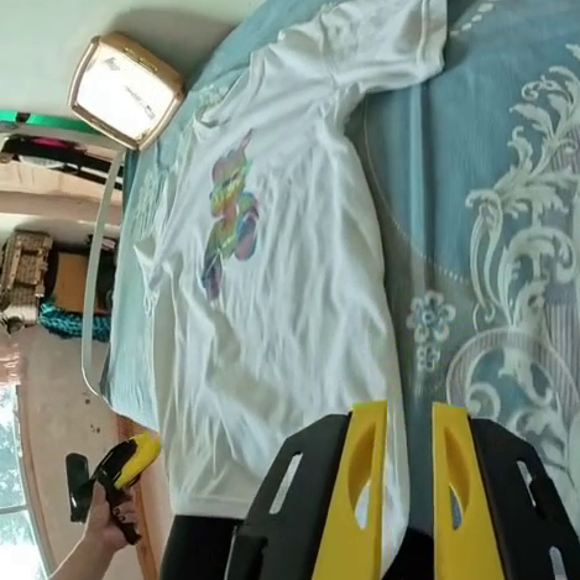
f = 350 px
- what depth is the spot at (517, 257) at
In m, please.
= 0.208
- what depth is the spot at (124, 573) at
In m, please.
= 2.830
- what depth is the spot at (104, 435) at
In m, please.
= 3.156
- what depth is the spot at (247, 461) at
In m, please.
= 0.407
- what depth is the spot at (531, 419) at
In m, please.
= 0.167
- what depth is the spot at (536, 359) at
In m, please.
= 0.178
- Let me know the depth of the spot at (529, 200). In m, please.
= 0.212
